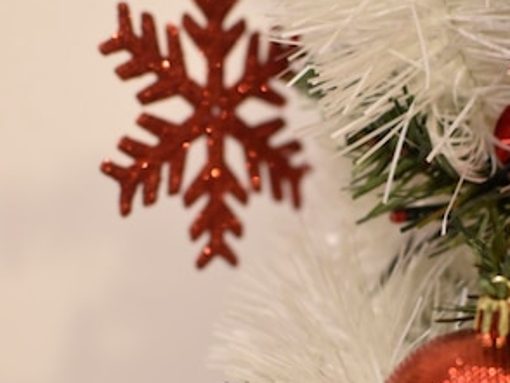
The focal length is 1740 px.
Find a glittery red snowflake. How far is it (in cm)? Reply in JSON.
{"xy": [205, 111], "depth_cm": 59.4}
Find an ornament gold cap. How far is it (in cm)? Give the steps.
Position in the image: (498, 311)
Edge pixels: (491, 338), (505, 278)
Size in pixels = √((505 - 491)² + (338 - 278)²) = 62 px
Actual size ≈ 1.6 cm
Depth = focal length · actual size / size in pixels = 1740 · 1.6 / 62 = 44.9 cm
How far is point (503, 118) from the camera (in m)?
0.491
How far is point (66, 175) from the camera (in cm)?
81.0
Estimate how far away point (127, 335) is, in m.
0.813
